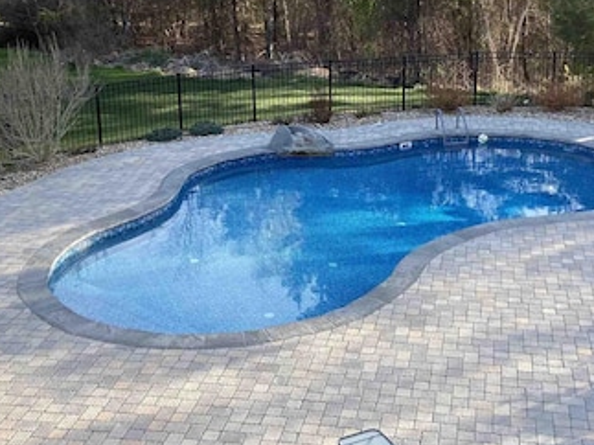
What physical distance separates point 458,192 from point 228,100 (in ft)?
22.7

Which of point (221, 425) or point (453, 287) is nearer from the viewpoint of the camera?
point (221, 425)

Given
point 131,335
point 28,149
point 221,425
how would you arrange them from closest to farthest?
point 221,425 → point 131,335 → point 28,149

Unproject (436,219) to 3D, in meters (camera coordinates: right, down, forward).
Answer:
(2.14, -0.05, 11.90)

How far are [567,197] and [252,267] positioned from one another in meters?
5.70

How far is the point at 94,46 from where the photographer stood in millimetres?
25748

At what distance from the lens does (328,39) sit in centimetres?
2776

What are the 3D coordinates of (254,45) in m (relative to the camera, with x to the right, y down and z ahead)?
(-1.67, -7.06, 30.67)

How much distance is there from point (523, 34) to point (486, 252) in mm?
19135

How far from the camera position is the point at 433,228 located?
11493 mm

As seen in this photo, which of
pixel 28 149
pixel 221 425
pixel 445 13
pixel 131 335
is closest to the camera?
pixel 221 425

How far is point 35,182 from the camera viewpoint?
41.0 feet

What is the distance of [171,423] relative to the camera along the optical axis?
6.02 meters

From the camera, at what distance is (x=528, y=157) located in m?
14.5

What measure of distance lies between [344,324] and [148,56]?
19.2m

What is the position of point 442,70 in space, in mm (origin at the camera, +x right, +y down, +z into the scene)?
(4239, -4426, 22350)

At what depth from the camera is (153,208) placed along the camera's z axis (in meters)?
11.3

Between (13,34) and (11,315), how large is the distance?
20314mm

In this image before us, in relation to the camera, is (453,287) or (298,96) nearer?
(453,287)

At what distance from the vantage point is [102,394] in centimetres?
647

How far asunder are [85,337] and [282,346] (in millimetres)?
1865

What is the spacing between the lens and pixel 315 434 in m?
5.81

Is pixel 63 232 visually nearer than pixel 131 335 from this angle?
No
